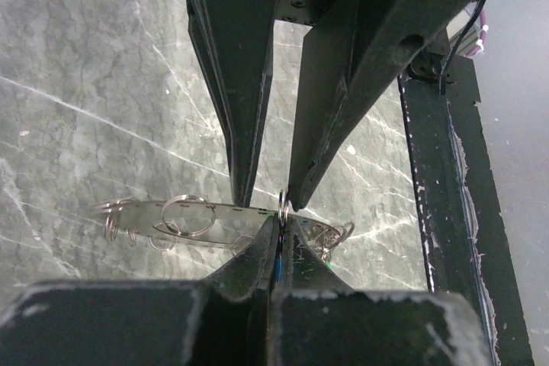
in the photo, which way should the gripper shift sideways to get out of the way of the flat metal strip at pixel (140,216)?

right

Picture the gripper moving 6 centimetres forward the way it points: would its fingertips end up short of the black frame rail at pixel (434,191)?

yes

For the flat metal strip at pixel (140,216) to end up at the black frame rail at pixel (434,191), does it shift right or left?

right

